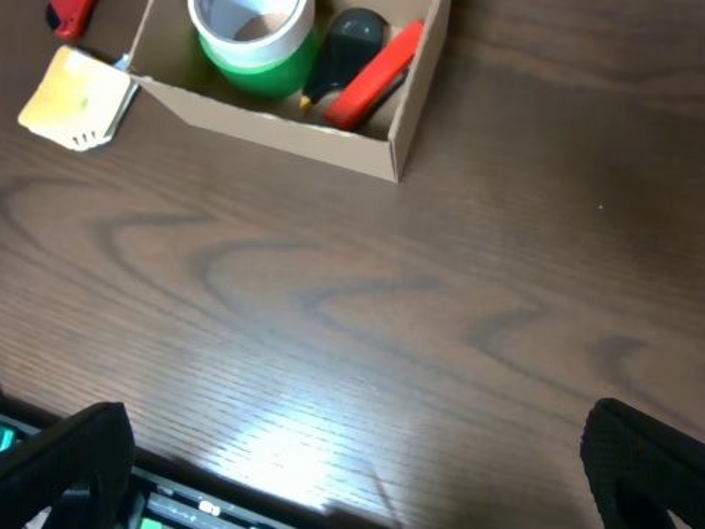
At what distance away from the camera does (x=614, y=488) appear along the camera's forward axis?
8.4 centimetres

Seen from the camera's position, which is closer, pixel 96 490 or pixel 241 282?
pixel 96 490

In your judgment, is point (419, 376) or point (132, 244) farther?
point (132, 244)

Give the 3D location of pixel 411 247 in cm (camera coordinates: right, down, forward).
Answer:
(4.8, -1.4, 38.0)

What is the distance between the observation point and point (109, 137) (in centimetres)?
41.9

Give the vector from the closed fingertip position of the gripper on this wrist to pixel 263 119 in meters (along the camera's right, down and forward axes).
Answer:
(-0.059, -0.130, 0.220)

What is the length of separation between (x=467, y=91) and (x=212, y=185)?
227mm

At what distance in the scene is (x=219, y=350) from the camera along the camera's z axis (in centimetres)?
39.2

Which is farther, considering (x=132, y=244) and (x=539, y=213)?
(x=132, y=244)

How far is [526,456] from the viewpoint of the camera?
1.156ft

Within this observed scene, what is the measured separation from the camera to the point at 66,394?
0.406 meters

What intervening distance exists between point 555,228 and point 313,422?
242 millimetres

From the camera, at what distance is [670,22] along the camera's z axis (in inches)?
14.62

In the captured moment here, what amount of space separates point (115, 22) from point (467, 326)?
1.364 ft

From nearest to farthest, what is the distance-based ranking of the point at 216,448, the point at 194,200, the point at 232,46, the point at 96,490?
the point at 96,490
the point at 232,46
the point at 216,448
the point at 194,200

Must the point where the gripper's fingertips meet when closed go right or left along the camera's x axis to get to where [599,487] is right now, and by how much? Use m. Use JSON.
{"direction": "right", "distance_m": 0.047}

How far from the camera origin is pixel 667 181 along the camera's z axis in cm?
35.9

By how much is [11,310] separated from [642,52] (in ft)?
1.885

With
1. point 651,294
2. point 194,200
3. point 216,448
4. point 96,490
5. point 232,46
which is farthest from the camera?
point 194,200

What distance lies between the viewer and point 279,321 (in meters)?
0.388

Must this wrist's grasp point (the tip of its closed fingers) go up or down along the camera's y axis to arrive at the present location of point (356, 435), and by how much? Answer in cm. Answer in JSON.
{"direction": "down", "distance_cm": 9.8}

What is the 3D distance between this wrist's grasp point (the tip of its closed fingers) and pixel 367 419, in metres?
0.289

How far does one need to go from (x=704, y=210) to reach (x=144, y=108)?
0.466 meters

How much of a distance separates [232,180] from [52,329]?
8.10 inches

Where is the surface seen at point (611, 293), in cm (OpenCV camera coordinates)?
(19.6, 2.2, 35.7)

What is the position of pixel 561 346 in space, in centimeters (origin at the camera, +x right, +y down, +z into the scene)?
(15.8, 6.1, 35.7)

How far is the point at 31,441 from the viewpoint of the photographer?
0.075 meters
